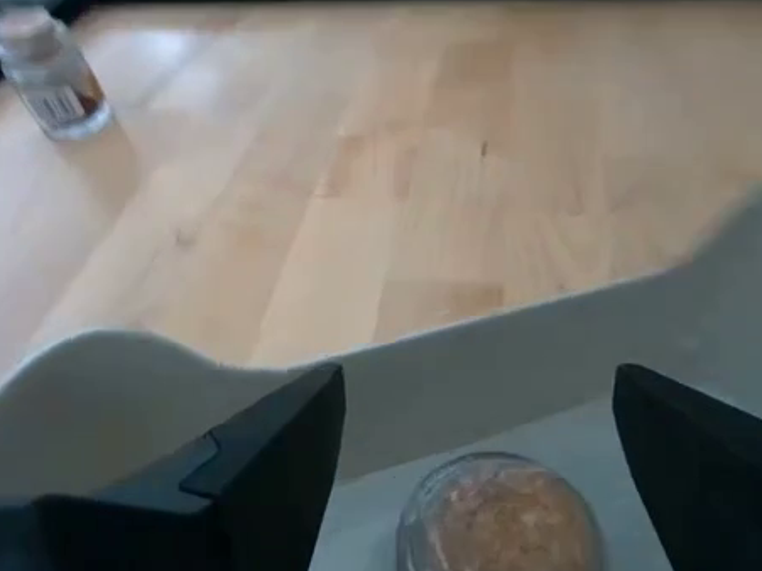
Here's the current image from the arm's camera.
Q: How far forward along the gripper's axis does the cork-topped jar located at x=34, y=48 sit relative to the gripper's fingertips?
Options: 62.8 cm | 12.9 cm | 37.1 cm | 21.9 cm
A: 21.9 cm
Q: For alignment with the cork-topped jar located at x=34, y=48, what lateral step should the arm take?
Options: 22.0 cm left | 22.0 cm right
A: 22.0 cm left
